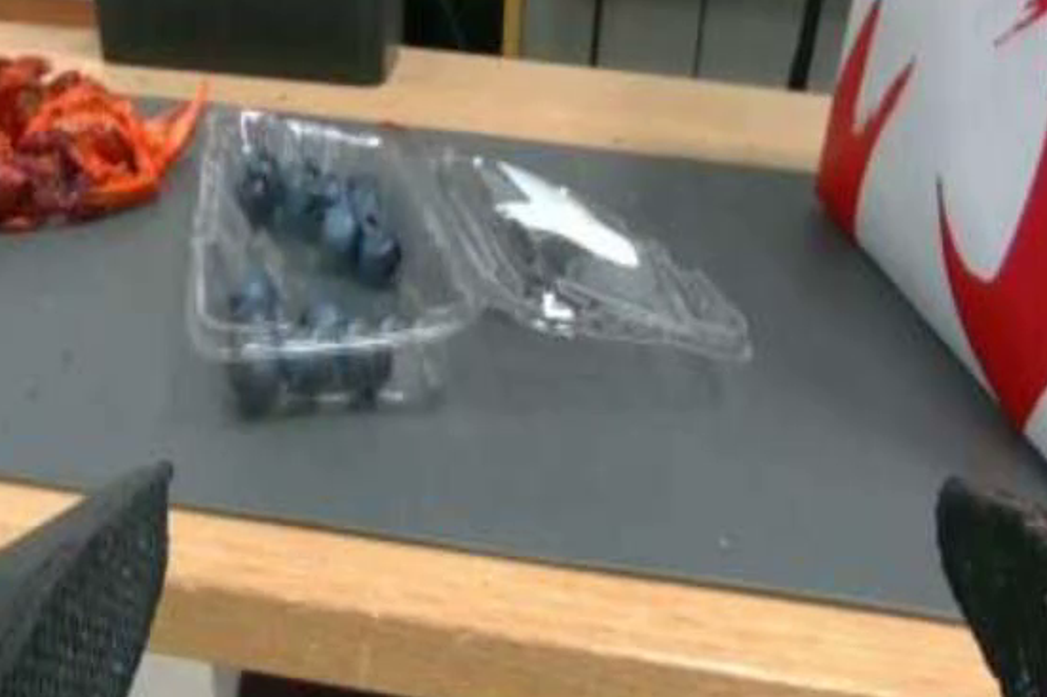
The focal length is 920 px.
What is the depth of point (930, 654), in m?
0.255
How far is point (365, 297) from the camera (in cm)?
41.1
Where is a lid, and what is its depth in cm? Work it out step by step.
Location: (555, 257)
Opposite edges: (457, 211), (747, 357)
Size in pixels = sqrt((747 - 457)^2 + (357 - 211)^2) = 325 px
True size ≈ 13.5 cm
Distance from the camera = focal length * true size / size in pixels = 920 * 13.5 / 325 = 38.2 cm
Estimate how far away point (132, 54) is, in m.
0.734
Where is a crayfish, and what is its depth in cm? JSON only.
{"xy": [35, 149], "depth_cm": 45.0}
